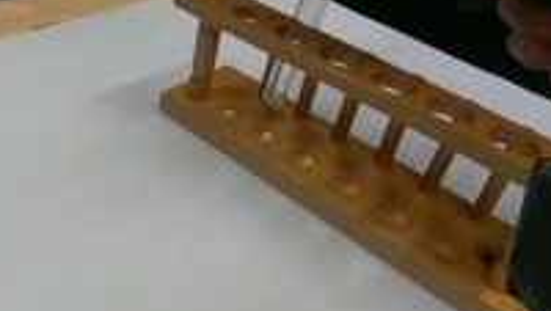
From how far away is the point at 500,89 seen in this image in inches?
20.64

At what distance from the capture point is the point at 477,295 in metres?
0.31

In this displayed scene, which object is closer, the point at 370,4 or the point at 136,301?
the point at 136,301

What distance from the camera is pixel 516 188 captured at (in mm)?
411

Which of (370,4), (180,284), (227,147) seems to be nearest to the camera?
(180,284)

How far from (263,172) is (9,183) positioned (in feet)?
0.48

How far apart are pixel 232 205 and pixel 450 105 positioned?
0.12 metres

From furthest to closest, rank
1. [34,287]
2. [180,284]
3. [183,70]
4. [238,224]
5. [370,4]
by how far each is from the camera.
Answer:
[370,4]
[183,70]
[238,224]
[180,284]
[34,287]

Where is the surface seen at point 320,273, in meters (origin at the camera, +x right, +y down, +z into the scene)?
(0.022, 0.060, 0.314)

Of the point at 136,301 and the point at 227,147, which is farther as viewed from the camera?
the point at 227,147

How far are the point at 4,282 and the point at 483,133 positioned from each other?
228 millimetres

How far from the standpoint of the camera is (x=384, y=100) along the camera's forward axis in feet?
0.97

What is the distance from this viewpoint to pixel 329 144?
383 mm

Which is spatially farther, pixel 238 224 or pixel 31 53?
pixel 31 53

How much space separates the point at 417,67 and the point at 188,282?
1.036ft

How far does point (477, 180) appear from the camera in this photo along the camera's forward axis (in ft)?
1.34

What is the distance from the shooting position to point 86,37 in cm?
45.8

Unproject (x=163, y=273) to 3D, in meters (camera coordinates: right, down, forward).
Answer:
(-0.055, 0.058, 0.288)

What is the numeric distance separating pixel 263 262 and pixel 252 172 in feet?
0.24

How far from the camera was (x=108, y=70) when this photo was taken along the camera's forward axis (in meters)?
0.42

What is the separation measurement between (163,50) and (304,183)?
18.3 cm

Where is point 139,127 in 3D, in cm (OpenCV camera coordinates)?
(-8.8, -1.8, 37.7)

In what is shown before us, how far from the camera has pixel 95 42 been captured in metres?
0.45
